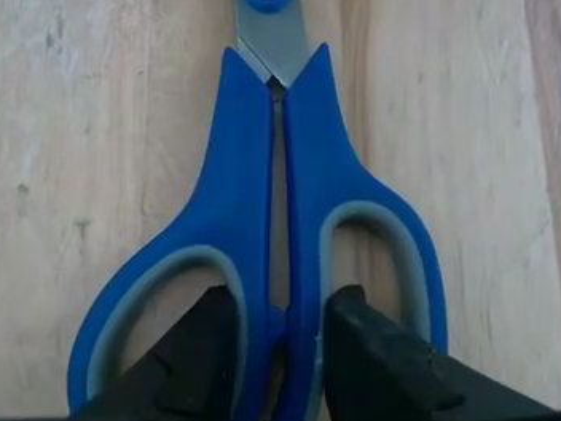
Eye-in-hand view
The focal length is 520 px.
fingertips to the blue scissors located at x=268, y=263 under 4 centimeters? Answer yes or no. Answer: yes
